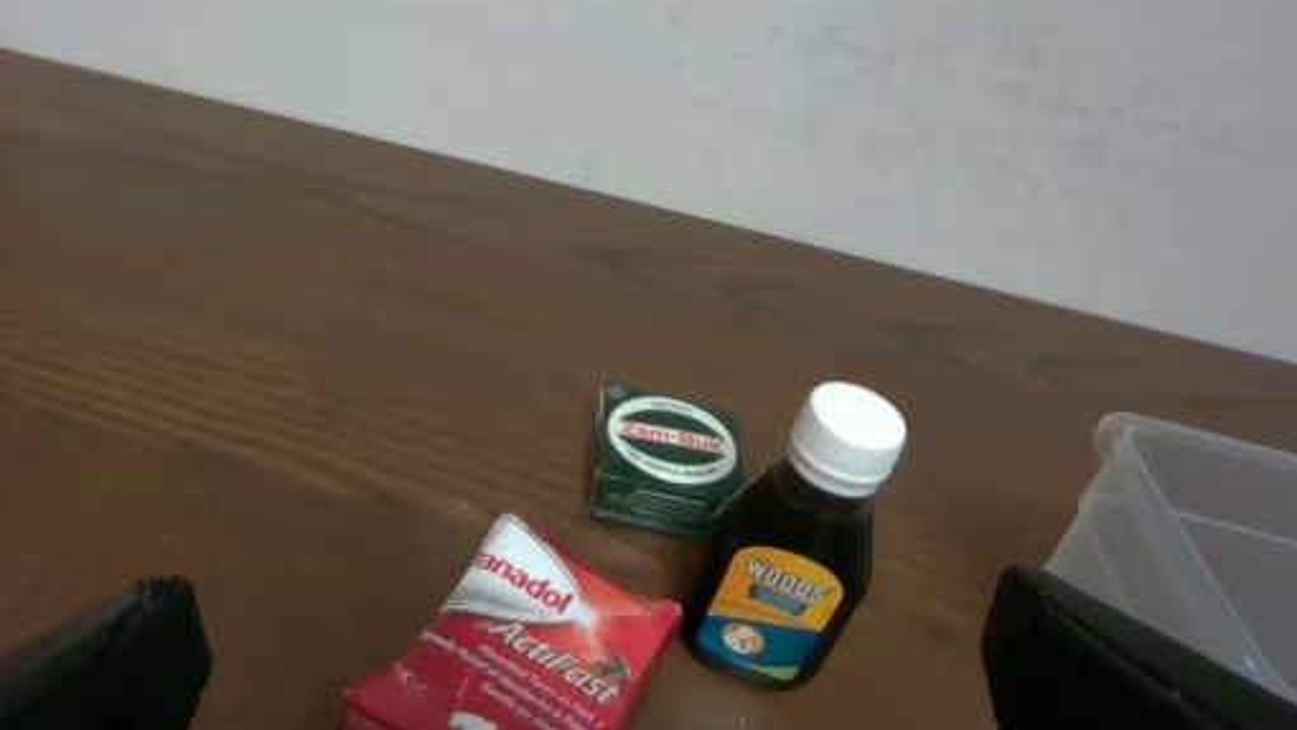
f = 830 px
the white cap located at x=850, y=438 broader than 2in
No.
Between the red Panadol box located at x=514, y=652 and the small green box located at x=670, y=456, what's closest to the camera?
The red Panadol box.
Estimate how far from the lens the white cap located at x=850, y=438 is. Give it in inches.
About 9.1in.
